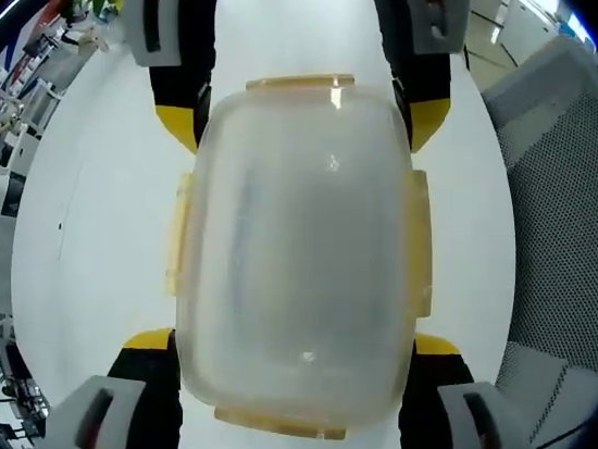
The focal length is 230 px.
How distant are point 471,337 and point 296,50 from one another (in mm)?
336

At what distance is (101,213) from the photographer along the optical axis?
207 millimetres

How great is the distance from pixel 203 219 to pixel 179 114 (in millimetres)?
50

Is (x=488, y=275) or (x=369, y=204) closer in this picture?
(x=369, y=204)

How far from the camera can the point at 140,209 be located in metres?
0.20

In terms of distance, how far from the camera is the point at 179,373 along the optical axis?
7.7cm

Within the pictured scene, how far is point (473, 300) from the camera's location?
13.5 centimetres

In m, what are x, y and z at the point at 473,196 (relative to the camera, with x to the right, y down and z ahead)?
(0.148, -0.024, 0.153)

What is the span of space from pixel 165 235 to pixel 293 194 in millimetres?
146

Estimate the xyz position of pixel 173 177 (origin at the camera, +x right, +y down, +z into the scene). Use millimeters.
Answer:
(-120, -45, 195)

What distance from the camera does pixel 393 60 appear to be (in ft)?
0.22

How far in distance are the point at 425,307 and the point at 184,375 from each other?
0.11 metres

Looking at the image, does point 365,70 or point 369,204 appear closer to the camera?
point 369,204

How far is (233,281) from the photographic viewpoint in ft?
0.30

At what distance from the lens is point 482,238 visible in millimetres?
145

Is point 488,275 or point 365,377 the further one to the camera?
point 488,275

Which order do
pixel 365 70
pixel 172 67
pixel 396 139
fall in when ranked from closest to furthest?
pixel 172 67 < pixel 396 139 < pixel 365 70

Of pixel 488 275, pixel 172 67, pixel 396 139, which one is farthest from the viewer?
pixel 488 275

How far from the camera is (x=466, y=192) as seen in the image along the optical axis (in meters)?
0.15

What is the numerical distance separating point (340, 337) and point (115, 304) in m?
0.24

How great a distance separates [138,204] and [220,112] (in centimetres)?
15.5

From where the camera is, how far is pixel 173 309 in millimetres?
167

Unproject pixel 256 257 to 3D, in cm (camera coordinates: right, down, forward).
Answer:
(-1.8, 1.3, 9.3)
